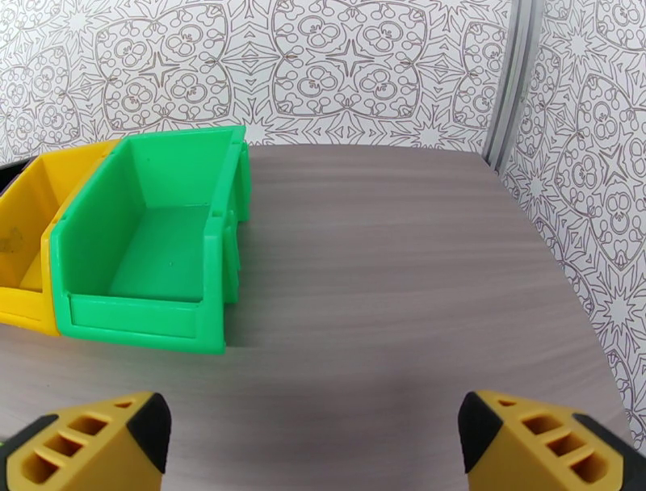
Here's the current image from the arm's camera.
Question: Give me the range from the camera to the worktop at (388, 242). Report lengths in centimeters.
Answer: Looks like 28.2 centimeters.

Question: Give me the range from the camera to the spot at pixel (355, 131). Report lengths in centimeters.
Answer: Looks like 44.3 centimeters.

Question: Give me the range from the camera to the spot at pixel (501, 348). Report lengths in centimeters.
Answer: Looks like 20.1 centimeters.

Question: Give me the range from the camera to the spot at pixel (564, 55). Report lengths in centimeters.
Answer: Looks like 27.1 centimeters.

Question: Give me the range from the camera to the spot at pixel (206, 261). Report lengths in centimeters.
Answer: Looks like 16.9 centimeters.

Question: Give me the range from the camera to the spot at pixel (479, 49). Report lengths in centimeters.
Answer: Looks like 36.1 centimeters.

